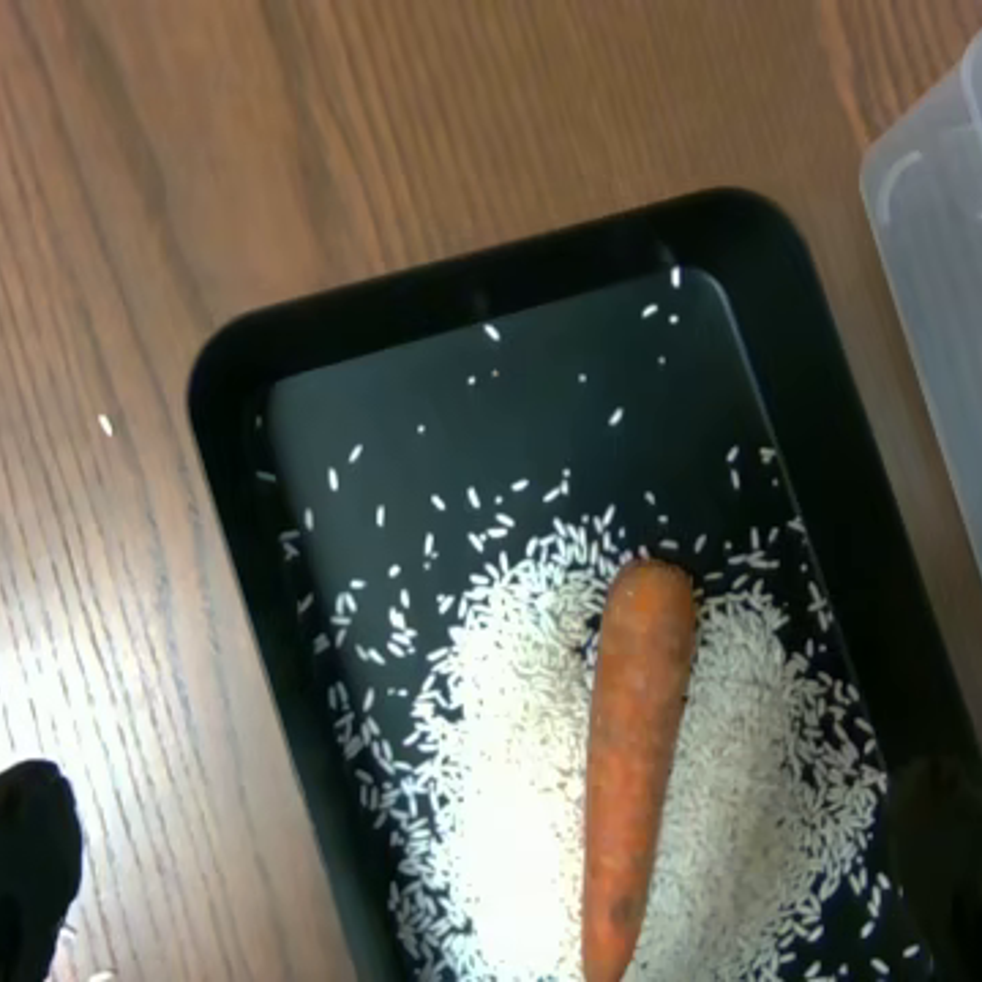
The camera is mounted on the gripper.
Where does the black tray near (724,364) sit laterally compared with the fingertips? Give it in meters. Approximately 0.082m to the right.
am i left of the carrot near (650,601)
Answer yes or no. yes
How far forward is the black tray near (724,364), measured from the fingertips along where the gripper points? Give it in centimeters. It's 21.5cm.
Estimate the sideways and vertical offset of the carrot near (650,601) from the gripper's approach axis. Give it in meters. Move the gripper 0.051m to the right and 0.070m down.
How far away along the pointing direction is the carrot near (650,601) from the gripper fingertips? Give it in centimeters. About 14.8cm.
